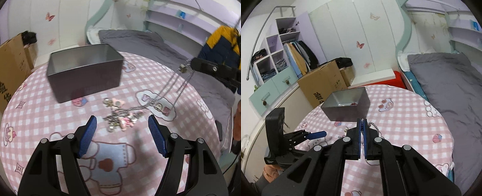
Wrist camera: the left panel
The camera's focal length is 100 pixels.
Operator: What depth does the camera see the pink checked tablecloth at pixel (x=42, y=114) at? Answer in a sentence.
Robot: Seen from the camera, the pink checked tablecloth at pixel (x=42, y=114) lies at a depth of 13.9 cm.
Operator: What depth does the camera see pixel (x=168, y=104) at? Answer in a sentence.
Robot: Seen from the camera, pixel (x=168, y=104) lies at a depth of 19.7 cm.
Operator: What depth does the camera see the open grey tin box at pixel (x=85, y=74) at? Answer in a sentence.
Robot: Seen from the camera, the open grey tin box at pixel (x=85, y=74) lies at a depth of 15.1 cm.
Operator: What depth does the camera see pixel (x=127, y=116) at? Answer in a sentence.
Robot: Seen from the camera, pixel (x=127, y=116) lies at a depth of 16.8 cm.
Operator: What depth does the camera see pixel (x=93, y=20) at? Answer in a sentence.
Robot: Seen from the camera, pixel (x=93, y=20) lies at a depth of 98.4 cm.
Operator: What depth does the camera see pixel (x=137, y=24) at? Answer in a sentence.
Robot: Seen from the camera, pixel (x=137, y=24) lies at a depth of 139.5 cm.
